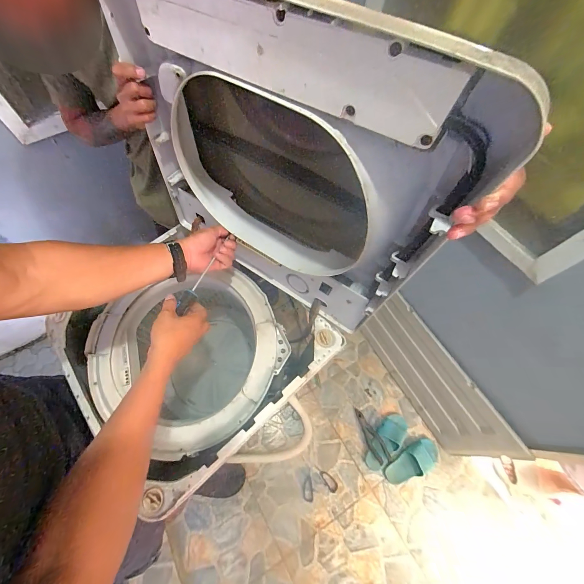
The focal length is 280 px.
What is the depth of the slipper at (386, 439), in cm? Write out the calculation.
Edges: (397, 413), (372, 471)
Physical size across the line of sight ≈ 24.9 cm
Apparent size = √((397 − 372)² + (471 − 413)²) = 63 px
Depth = focal length × physical size / apparent size = 280 × 24.9 / 63 = 110.7 cm
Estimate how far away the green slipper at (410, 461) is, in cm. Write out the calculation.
Edges: (431, 440), (391, 483)
Physical size across the line of sight ≈ 23.0 cm
Apparent size = √((431 − 391)² + (483 − 440)²) = 59 px
Depth = focal length × physical size / apparent size = 280 × 23.0 / 59 = 109.2 cm
